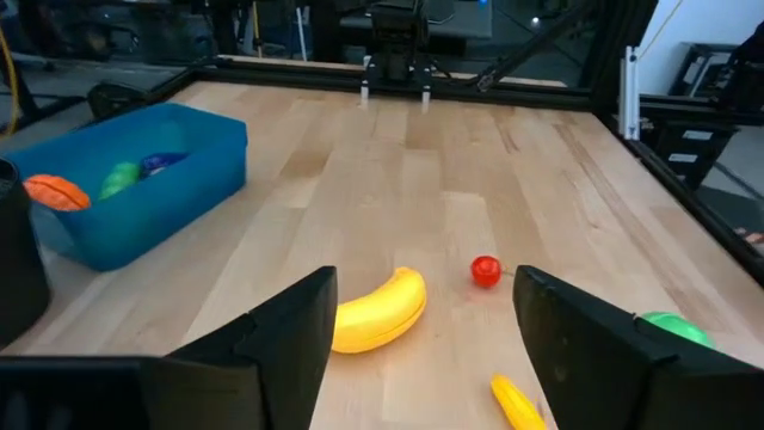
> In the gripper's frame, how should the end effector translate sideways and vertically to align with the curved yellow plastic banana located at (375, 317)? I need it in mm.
It's 17 mm to the left and 92 mm down in the gripper's frame.
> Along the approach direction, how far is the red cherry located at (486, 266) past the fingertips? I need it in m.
Looks like 0.183 m.
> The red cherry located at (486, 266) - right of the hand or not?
Yes
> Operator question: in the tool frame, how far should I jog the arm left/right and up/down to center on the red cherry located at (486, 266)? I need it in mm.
To line the gripper up with the red cherry located at (486, 266) in its own frame, it should move 70 mm to the right and 87 mm down.
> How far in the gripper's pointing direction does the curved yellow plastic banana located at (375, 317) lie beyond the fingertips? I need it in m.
Roughly 0.120 m.
